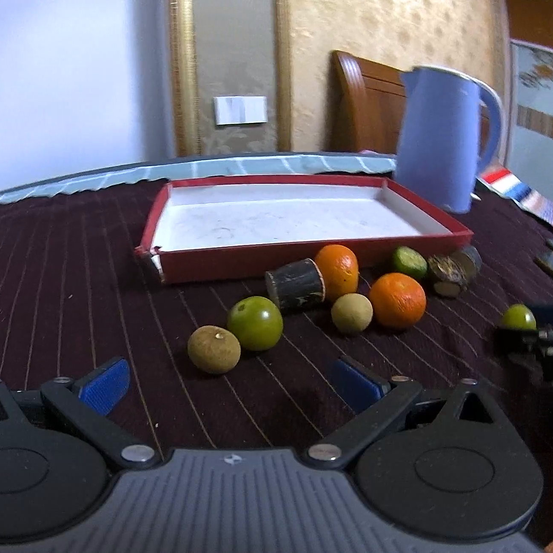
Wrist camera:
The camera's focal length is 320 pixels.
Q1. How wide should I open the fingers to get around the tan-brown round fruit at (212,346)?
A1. 3.0 centimeters

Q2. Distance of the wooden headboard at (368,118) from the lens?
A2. 102.1 centimeters

